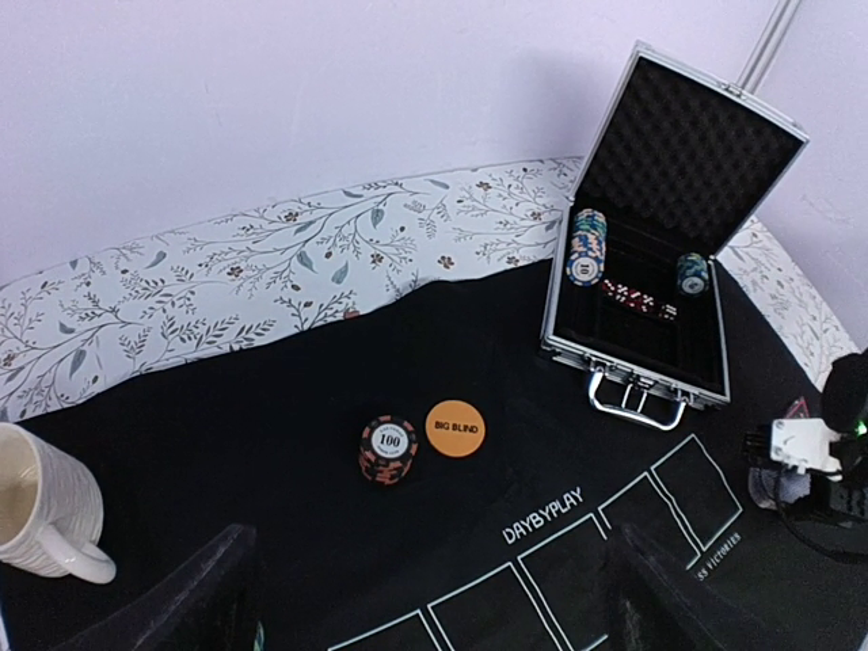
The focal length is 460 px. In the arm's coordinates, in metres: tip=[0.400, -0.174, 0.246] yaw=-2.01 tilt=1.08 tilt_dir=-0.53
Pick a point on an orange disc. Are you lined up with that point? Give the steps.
Orange disc: pixel (453, 423)
Going straight down, the gripper lands at: (375, 592)
Offset right in the image ≈ 0.057 m
Offset up in the image ≈ 0.136 m
Image right, in the arm's axes = (cos(yaw), sin(yaw)) = (cos(-2.01), sin(-2.01)) = (-0.425, -0.905)
Image up, in the arm's axes = (-sin(yaw), cos(yaw)) = (0.905, -0.425)
Move = offset right × image right + offset up × image up = 0.057 × (-0.425, -0.905) + 0.136 × (0.905, -0.425) = (0.099, -0.109) m
Goal = tip + move = (0.400, -0.174) + (0.099, -0.109) = (0.499, -0.283) m
Distance to move = √(0.099² + (-0.109)²) = 0.147 m
Lined up (within 0.02 m)? 0.147 ≥ 0.02, so no
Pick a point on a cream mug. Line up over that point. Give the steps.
Cream mug: pixel (49, 494)
Going straight down, the gripper lands at: (375, 592)
Offset right in the image ≈ -0.219 m
Offset up in the image ≈ 0.021 m
Image right, in the arm's axes = (cos(yaw), sin(yaw)) = (cos(-2.01), sin(-2.01)) = (-0.425, -0.905)
Image up, in the arm's axes = (-sin(yaw), cos(yaw)) = (0.905, -0.425)
Move = offset right × image right + offset up × image up = -0.219 × (-0.425, -0.905) + 0.021 × (0.905, -0.425) = (0.112, 0.189) m
Goal = tip + move = (0.400, -0.174) + (0.112, 0.189) = (0.512, 0.015) m
Distance to move = √(0.112² + 0.189²) = 0.220 m
Already lined up (within 0.02 m)? 0.220 ≥ 0.02, so no
